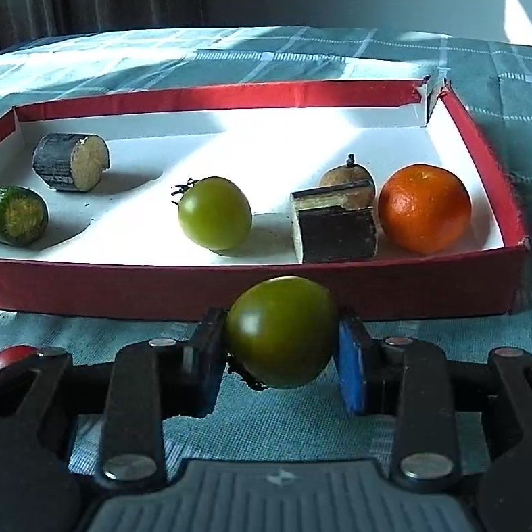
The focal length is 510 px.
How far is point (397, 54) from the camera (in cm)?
52.8
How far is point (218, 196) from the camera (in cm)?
23.1
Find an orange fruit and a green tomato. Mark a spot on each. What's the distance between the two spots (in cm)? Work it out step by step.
Orange fruit: pixel (425, 206), depth ≈ 21.6 cm
Green tomato: pixel (282, 325), depth ≈ 12.5 cm
Gap across the image ≈ 6.9 cm
Depth gap = 21.6 − 12.5 = 9.1 cm
Total distance = √(gap across the image² + depth gap²) = √(6.9² + 9.1²) = 11.4 cm
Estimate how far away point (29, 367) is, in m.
0.079
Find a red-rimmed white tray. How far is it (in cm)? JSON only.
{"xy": [275, 148], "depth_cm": 32.9}
